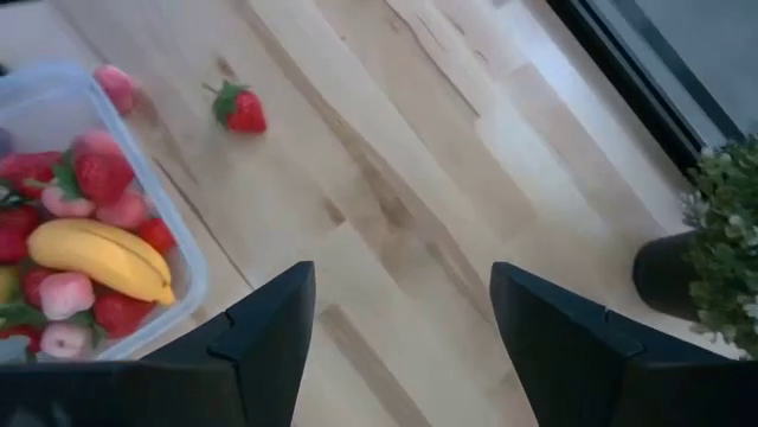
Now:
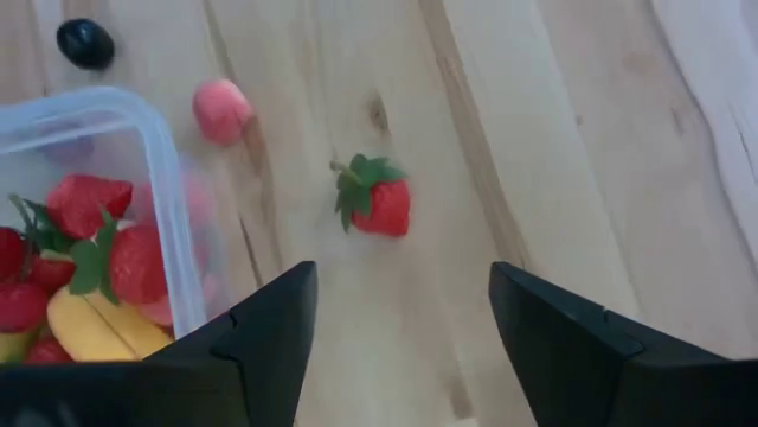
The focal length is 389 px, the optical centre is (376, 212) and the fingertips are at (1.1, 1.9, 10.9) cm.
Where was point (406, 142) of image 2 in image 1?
[247, 74]
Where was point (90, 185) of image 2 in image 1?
[31, 156]
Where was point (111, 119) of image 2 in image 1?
[56, 83]
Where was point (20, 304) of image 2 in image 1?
[8, 242]
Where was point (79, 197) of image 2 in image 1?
[26, 165]
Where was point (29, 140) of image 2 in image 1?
out of view
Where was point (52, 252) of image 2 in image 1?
[17, 207]
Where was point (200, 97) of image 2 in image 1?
[100, 76]
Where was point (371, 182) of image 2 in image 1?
[233, 95]
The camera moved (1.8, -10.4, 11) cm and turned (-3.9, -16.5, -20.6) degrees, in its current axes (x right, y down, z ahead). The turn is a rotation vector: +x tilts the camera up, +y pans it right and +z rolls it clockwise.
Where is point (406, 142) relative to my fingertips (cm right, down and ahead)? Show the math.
Match in image 1: (247, 74)
Lens distortion: small
Without the rotation = (247, 74) rotated by (3.9, 16.5, 20.6) degrees = (419, 32)
Shift in y = 32 - 142 = -110 px
Pixels from centre = 32 - 212 = -180 px
Depth = (focal length * move down - pixels from centre * move ahead) / shift = (389 * (-10.4) - (-180) * 11) / (-110) = (-4045.6 - (-1980)) / (-110) = -2065.6 / (-110) = 18.8 cm
Right of the camera = (x - centre x) * depth / focal length = (406 - 376) * 18.8 / 389 = 1.4 cm
Down from the camera = (y - centre y) * depth / focal length = (142 - 212) * 18.8 / 389 = -3.4 cm
From the fingertips = (right, down, depth) - fingertips = (1.4, -3.4, 18.8) - (1.1, 1.9, 10.9) = (0.3, -5.3, 7.9) cm
Is that point where the fingertips would close? no
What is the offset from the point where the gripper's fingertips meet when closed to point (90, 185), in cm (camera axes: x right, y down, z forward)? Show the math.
Match in image 1: (31, 156)
Lens distortion: small
Without the rotation = (31, 156) rotated by (3.9, 16.5, 20.6) degrees = (225, 58)
Shift in x = 225 - 90 = 135 px
Pixels from centre = 225 - 376 = -151 px
Depth = (focal length * move right - pixels from centre * move ahead) / shift = (389 * 1.8 - (-151) * 11) / 135 = (700.2 - (-1661)) / 135 = 2361.2 / 135 = 17.5 cm
Right of the camera ~ -13.1 cm
Down from the camera ~ -1.2 cm
From the fingertips = (right, down, depth) - fingertips = (-13.1, -1.2, 17.5) - (1.1, 1.9, 10.9) = (-14.2, -3.1, 6.6) cm
Is that point where the fingertips would close? no
